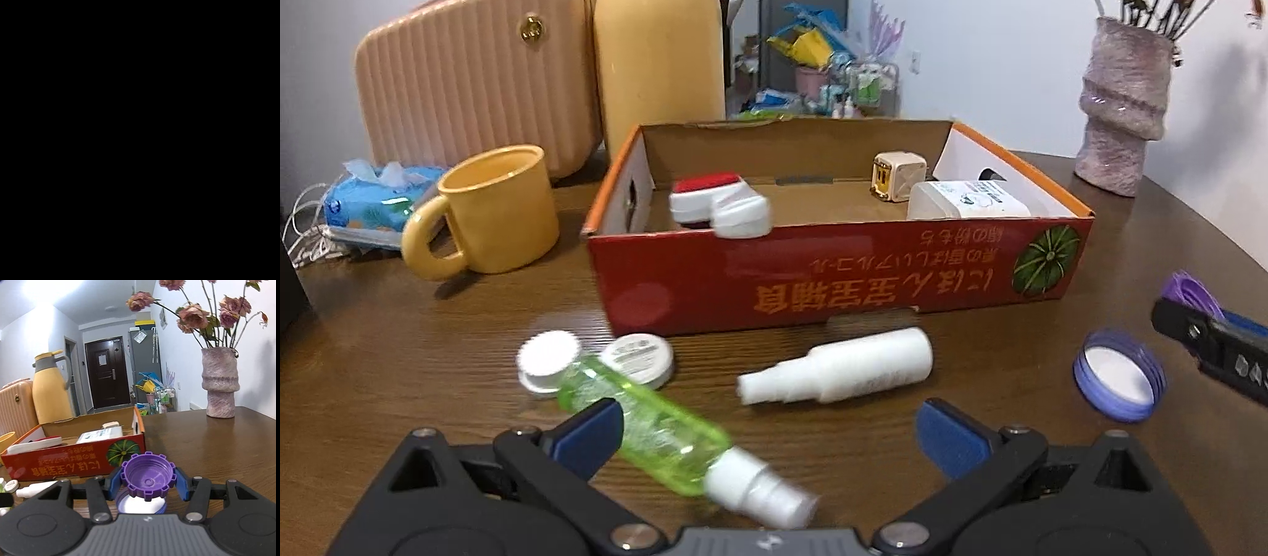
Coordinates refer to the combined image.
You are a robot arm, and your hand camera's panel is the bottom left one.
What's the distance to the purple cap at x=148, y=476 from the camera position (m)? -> 0.134 meters
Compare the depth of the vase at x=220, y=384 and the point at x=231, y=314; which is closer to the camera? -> the point at x=231, y=314
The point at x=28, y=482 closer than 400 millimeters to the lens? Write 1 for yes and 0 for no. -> 1
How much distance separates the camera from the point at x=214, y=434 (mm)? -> 382 millimeters
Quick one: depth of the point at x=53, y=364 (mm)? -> 497 millimeters
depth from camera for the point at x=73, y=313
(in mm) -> 3070 millimeters
